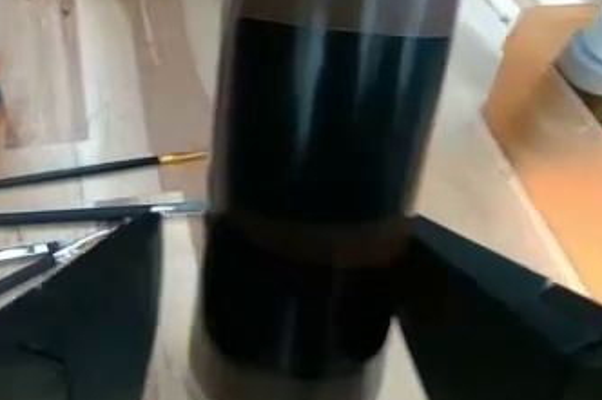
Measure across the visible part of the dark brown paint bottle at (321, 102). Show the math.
Real span ~ 3.1 cm
Opposite edges: (218, 78), (430, 128)
Span in the image = sqrt((430 - 218)**2 + (128 - 78)**2) = 218 px
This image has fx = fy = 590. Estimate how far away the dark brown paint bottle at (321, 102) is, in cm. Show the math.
Depth = focal length * real span / span in the image = 590 * 3.1 / 218 = 8.4 cm
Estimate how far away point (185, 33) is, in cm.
38.1
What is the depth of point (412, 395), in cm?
24.8
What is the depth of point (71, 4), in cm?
38.9
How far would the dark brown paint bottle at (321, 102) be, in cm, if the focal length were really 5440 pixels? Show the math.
Depth = focal length * real span / span in the image = 5440 * 3.1 / 218 = 77.4 cm
